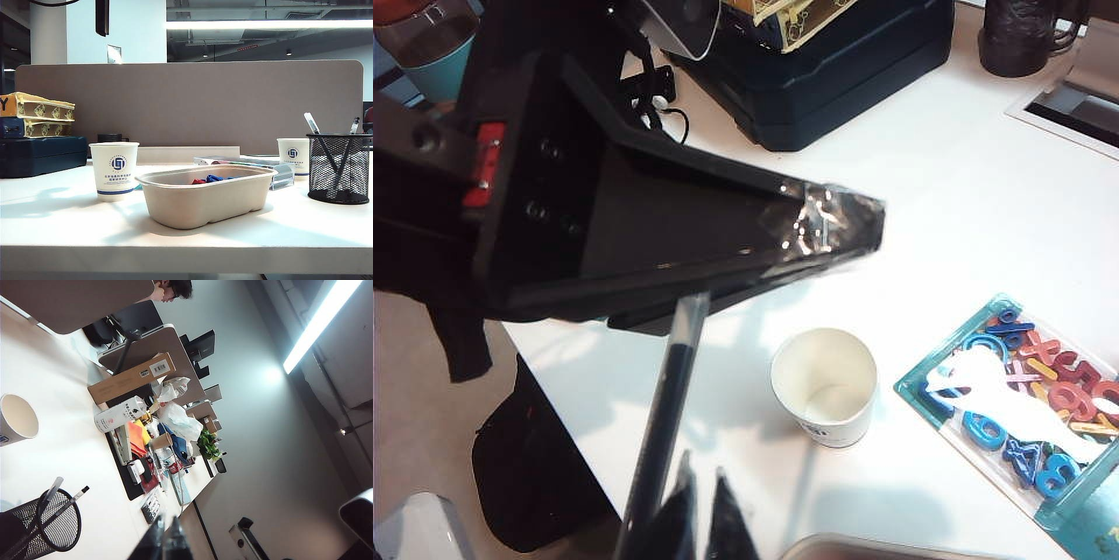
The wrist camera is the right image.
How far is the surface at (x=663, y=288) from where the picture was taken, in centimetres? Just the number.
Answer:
11.9
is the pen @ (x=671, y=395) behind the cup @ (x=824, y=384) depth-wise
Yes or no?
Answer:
no
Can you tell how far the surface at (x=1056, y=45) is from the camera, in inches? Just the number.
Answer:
23.8
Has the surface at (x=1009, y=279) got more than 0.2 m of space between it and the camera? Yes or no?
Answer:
yes
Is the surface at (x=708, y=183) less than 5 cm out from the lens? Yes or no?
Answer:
no
